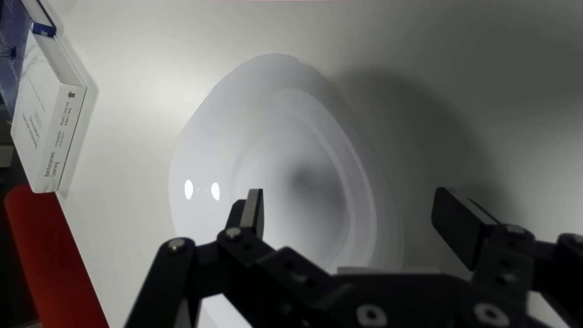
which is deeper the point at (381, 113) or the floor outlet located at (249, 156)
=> Not in this picture
